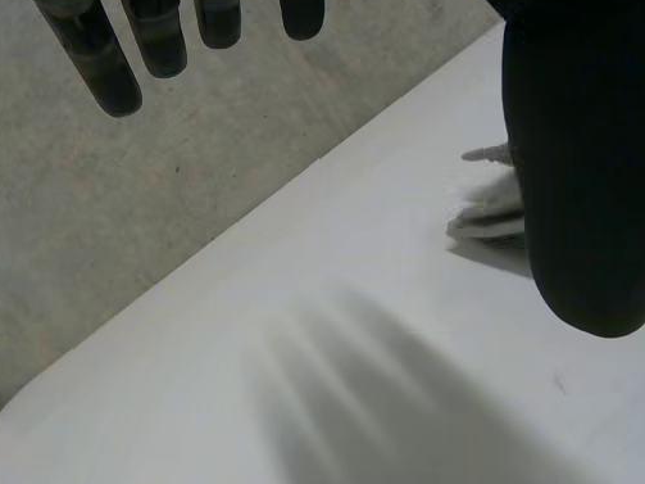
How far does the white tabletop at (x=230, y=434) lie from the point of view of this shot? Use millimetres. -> 303 millimetres
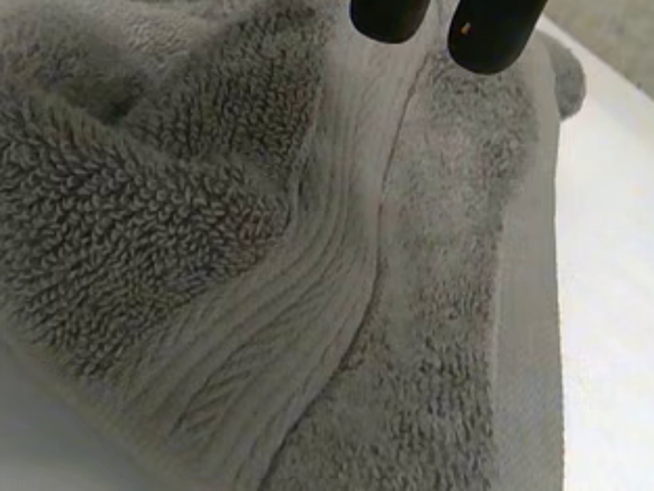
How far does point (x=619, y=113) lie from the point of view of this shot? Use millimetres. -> 665 millimetres
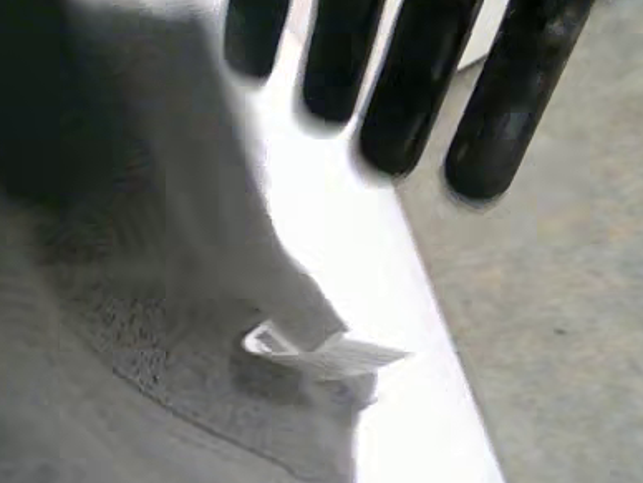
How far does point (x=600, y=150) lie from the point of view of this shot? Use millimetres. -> 708 millimetres
